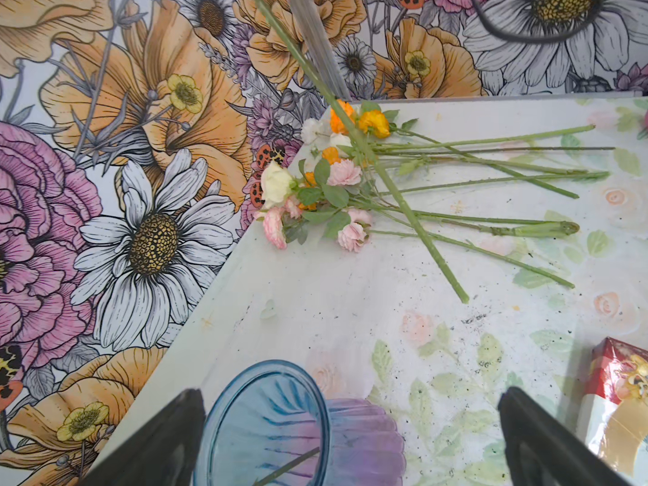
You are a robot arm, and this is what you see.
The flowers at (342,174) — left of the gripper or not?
Yes

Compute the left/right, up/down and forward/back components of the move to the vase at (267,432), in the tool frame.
Left: 63 mm / down: 143 mm / forward: 84 mm

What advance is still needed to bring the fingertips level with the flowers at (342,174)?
437 mm

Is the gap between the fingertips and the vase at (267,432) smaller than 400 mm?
Yes

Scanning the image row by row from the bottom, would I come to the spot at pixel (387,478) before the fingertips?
Yes

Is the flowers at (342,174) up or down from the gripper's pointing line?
Down

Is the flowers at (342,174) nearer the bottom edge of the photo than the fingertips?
No

